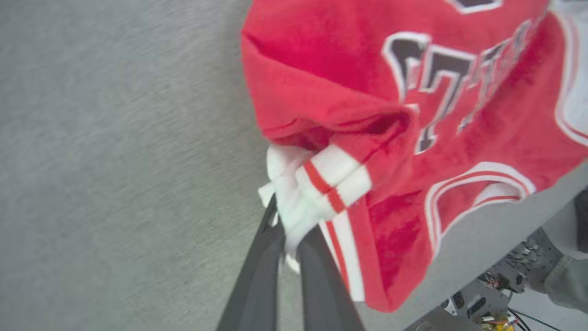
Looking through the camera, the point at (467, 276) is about 209 millimeters away.
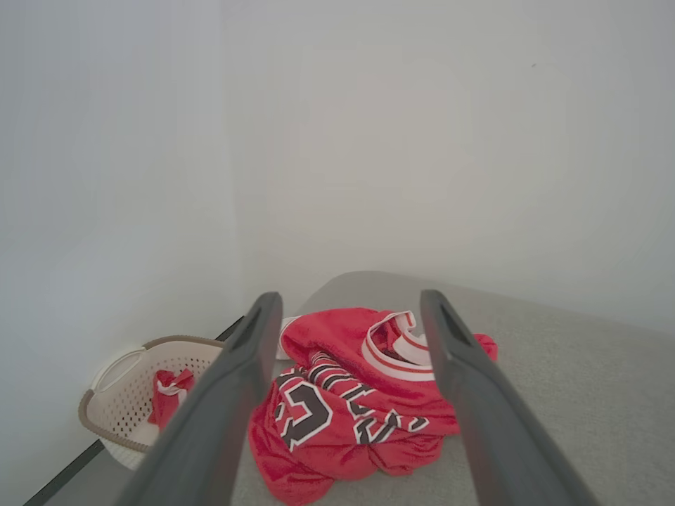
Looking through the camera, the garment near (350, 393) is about 263 millimeters away.
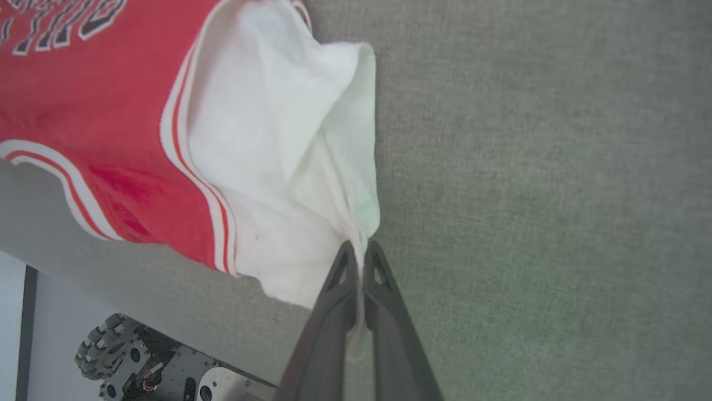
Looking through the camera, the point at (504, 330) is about 109 millimeters away.
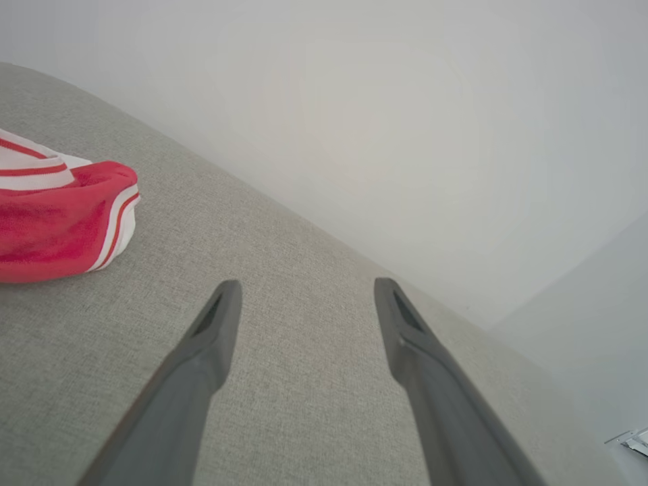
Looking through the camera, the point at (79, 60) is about 446 millimeters away.
